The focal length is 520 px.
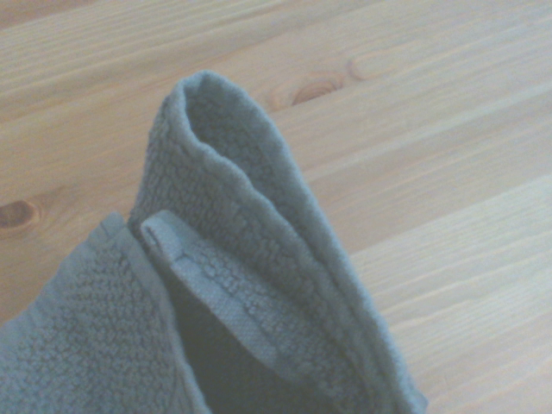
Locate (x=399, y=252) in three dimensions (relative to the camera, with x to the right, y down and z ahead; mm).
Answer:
(69, 21, 286)

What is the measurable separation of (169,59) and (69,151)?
0.261 ft

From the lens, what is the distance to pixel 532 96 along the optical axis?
1.062ft

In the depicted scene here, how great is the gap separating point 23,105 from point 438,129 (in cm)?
24.0

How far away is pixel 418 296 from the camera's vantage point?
0.917 feet

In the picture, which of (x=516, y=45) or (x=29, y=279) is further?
(x=516, y=45)

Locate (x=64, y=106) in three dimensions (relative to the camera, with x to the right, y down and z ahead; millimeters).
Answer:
(-119, -61, 299)

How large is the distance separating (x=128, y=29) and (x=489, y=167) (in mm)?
230

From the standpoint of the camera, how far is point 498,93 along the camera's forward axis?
322mm

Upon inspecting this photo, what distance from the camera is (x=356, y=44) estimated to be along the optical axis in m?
0.326

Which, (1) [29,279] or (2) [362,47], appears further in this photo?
(2) [362,47]

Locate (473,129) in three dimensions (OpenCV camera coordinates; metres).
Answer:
(0.119, -0.050, 0.313)

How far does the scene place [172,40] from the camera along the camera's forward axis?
0.317m

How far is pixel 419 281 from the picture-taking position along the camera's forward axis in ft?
0.926

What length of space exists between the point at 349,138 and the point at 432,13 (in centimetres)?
10.7

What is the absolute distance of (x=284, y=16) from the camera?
1.077ft

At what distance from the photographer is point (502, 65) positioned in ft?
1.078

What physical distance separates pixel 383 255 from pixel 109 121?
0.171 metres

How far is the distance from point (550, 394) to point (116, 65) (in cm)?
29.9

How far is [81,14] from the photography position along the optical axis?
31.8 cm
